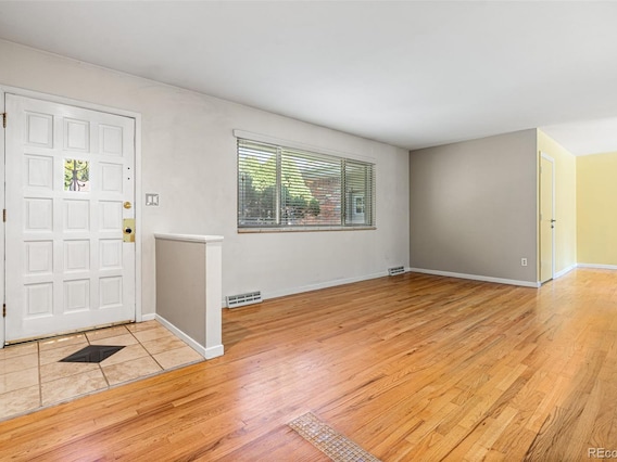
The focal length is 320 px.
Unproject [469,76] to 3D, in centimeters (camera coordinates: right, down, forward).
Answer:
(165, -158, 331)

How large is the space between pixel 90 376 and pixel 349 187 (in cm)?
445

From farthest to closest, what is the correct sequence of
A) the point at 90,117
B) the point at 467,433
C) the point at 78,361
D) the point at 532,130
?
1. the point at 532,130
2. the point at 90,117
3. the point at 78,361
4. the point at 467,433

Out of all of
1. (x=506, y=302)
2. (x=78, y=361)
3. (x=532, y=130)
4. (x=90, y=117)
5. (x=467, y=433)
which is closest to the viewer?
(x=467, y=433)

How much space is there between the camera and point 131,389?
206cm

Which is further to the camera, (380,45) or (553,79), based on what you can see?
(553,79)

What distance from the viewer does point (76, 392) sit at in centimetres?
202

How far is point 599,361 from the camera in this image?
2.42 metres

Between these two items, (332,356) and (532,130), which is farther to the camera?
(532,130)

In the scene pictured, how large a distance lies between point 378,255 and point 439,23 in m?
4.25

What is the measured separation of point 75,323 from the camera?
307cm

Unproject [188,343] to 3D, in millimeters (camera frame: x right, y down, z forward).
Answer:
(-1023, 960, 2775)

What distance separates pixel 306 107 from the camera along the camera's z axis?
426cm

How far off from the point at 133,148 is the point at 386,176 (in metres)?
4.44

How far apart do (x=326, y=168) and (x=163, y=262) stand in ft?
9.70

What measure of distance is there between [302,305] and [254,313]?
26.1 inches

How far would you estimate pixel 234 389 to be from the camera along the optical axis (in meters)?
2.06

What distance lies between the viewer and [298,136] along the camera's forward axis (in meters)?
4.79

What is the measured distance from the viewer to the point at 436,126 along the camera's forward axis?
505cm

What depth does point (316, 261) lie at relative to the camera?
5073 mm

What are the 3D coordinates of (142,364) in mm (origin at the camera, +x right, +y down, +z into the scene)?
(-1217, 987, 2394)

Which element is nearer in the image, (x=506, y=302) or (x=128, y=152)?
(x=128, y=152)

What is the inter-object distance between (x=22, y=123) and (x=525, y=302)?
581cm
